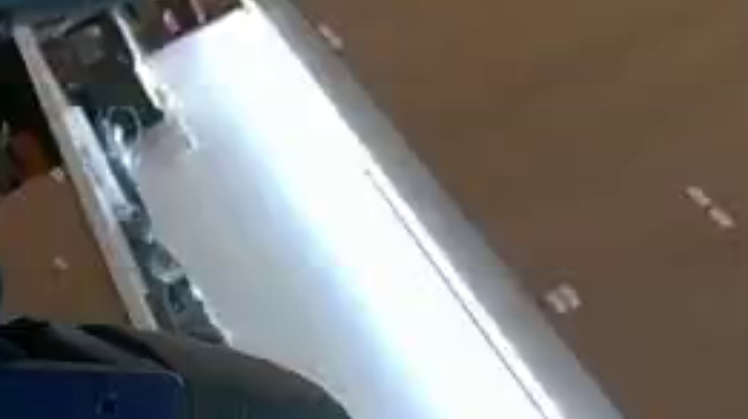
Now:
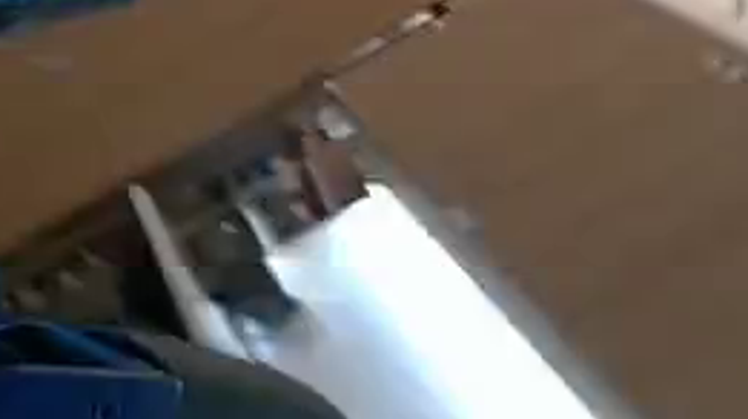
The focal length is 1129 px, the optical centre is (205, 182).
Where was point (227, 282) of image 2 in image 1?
[90, 81]
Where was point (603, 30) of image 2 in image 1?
out of view
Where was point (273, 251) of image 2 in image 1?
[141, 59]
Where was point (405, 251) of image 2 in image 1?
[273, 66]
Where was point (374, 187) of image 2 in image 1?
out of view
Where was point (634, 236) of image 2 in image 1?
[499, 65]
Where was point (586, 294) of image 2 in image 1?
[447, 119]
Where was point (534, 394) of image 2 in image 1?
[389, 214]
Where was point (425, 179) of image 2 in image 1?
out of view
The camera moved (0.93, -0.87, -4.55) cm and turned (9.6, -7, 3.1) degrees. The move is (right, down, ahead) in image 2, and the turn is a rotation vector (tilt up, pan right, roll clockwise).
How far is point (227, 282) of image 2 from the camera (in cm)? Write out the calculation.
Match in image 1: (90, 81)
Lens distortion: small
With the camera's turn undone = (90, 81) rotated by (-9.6, 7, -3.1) degrees = (228, 273)
Shift in y = 273 − 282 = -9 px, too small to triangulate
Estimated depth ≈ 297.3 cm
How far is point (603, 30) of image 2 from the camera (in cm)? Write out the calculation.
Match in image 1: out of view, so can't triangulate
Estimated depth ≈ 288.3 cm
